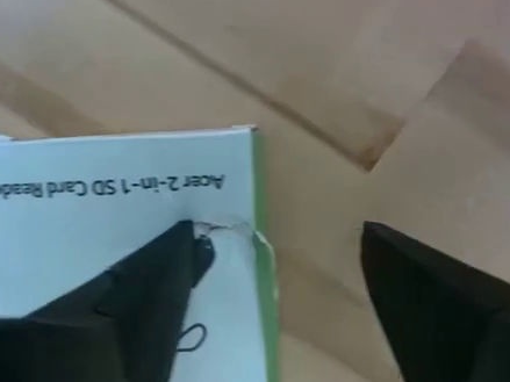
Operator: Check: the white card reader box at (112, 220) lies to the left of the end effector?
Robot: yes
